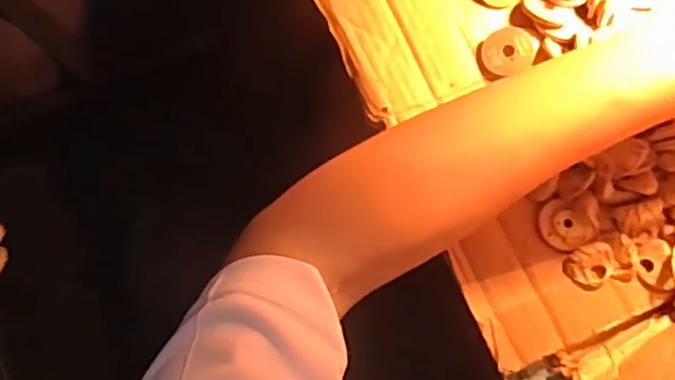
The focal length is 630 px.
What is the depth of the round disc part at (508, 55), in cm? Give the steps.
Edge pixels: (478, 51), (537, 51)
Actual span: about 3.3 cm
Span in pixels = 537 - 478 = 59 px
Depth = focal length * actual span / span in pixels = 630 * 3.3 / 59 = 35.2 cm
